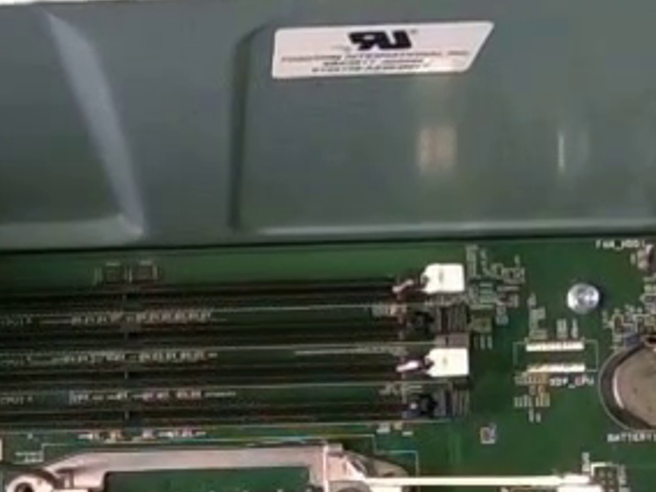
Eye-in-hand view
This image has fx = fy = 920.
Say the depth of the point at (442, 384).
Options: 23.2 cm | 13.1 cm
23.2 cm
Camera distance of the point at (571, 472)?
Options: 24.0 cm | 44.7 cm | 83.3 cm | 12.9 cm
24.0 cm
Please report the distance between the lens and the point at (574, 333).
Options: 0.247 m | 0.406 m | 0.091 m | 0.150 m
0.247 m
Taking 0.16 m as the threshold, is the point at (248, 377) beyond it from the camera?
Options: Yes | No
Yes
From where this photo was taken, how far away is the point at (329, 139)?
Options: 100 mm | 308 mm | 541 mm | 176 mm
176 mm
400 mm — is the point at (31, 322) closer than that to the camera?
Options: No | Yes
Yes
